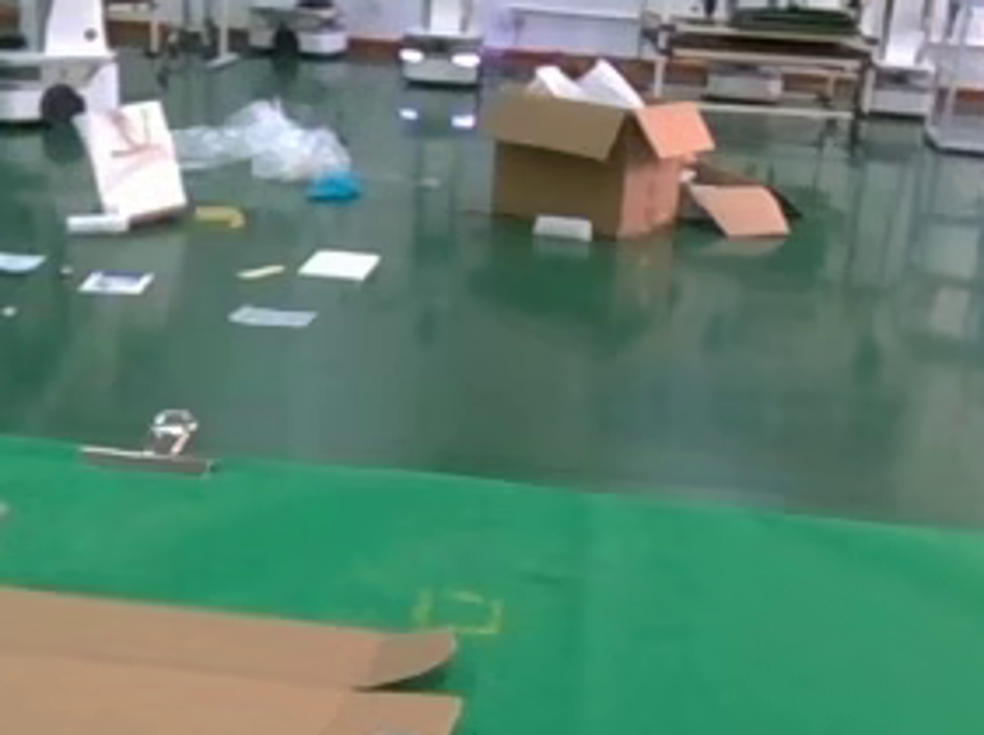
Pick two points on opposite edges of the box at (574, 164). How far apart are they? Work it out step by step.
Real span ≈ 56.8 cm
Endpoints: (494, 157), (679, 174)
Span in the image = √((679 − 494)² + (174 − 157)²) = 186 px
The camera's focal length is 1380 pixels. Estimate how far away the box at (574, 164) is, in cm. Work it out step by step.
Depth = focal length × real span ÷ span in the image = 1380 × 56.8 ÷ 186 = 421.4 cm
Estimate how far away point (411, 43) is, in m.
6.059
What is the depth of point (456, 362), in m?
3.228
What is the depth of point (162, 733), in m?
0.475
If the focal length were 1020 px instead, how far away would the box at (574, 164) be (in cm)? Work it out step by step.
Depth = focal length × real span ÷ span in the image = 1020 × 56.8 ÷ 186 = 311.5 cm
